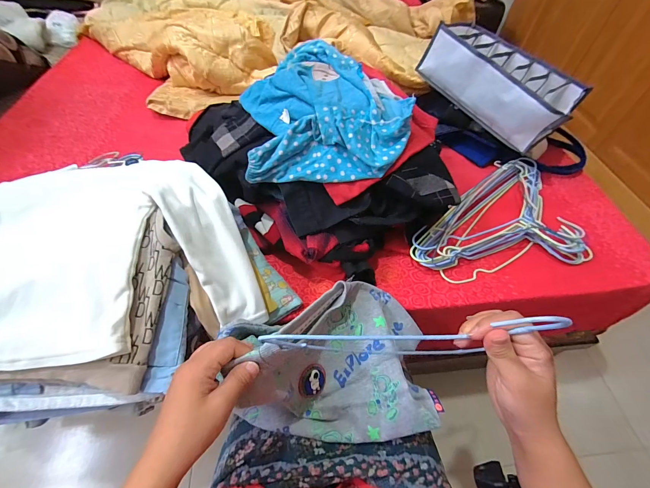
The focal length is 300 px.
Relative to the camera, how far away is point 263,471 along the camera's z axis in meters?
0.377

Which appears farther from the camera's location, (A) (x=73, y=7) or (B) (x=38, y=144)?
(A) (x=73, y=7)

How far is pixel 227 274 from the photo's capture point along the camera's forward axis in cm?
42.7

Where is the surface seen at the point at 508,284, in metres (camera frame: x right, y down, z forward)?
(0.337, 0.075, 0.548)

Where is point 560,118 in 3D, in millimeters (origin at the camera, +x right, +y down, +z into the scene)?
(476, -254, 603)

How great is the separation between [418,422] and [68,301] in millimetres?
451

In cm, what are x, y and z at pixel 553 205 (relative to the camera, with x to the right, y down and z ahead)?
(53.1, -8.9, 69.1)

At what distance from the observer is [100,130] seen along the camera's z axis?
0.804m

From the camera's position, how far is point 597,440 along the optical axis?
0.917 m

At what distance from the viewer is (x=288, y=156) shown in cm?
48.7

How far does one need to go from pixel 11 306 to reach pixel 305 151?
0.432 m

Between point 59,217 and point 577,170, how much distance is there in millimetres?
1071

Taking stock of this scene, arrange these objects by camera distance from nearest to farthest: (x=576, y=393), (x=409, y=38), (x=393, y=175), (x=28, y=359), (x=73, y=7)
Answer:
(x=28, y=359), (x=393, y=175), (x=576, y=393), (x=409, y=38), (x=73, y=7)

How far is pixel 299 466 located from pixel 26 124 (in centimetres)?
106.2

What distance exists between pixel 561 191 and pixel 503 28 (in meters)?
2.086

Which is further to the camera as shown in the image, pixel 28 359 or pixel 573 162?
pixel 573 162

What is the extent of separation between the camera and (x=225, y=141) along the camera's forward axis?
54.3cm

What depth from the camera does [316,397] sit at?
1.415 feet

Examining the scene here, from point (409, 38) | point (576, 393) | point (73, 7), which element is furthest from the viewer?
point (73, 7)

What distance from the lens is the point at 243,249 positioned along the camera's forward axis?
43.4 cm

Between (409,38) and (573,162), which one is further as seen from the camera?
(409,38)

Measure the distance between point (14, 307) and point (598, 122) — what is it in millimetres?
2196

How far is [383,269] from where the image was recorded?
555 millimetres
